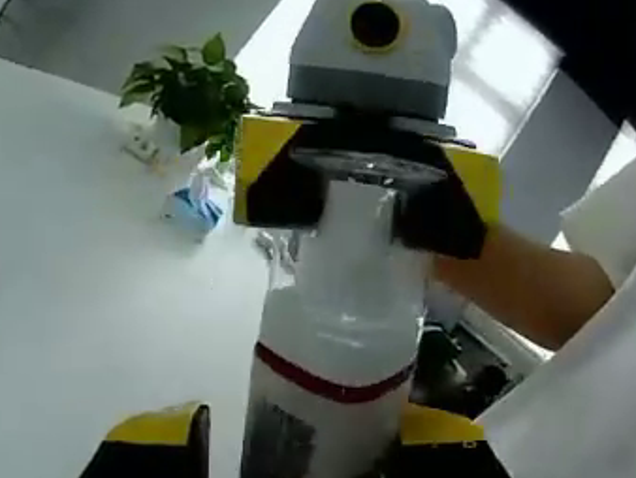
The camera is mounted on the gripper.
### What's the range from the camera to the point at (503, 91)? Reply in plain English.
7.5 feet, roughly.

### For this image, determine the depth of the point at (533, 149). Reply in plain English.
Roughly 7.7 feet.

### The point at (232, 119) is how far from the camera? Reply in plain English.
Roughly 3.3 feet.

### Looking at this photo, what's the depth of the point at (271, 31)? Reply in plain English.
Depth: 7.5 feet.

